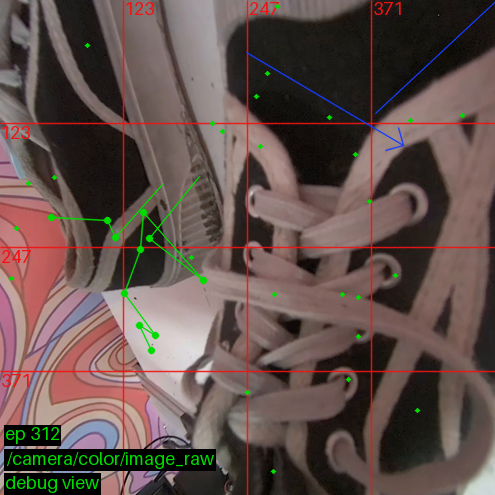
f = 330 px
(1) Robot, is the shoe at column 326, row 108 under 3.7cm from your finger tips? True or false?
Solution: false
